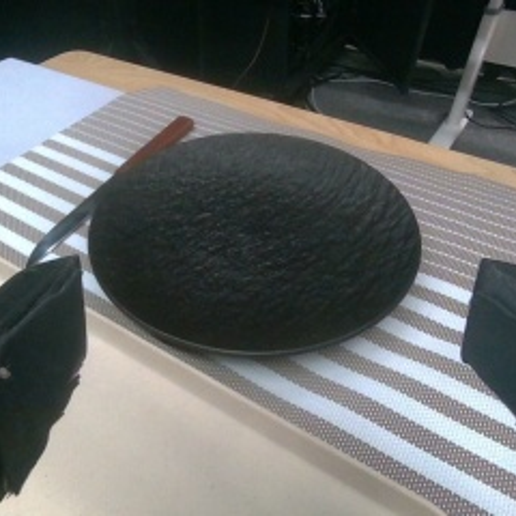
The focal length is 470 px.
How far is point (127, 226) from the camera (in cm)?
30.9
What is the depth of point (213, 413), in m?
0.228
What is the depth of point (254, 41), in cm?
147.2
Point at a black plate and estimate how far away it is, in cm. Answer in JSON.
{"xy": [254, 237], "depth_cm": 31.1}
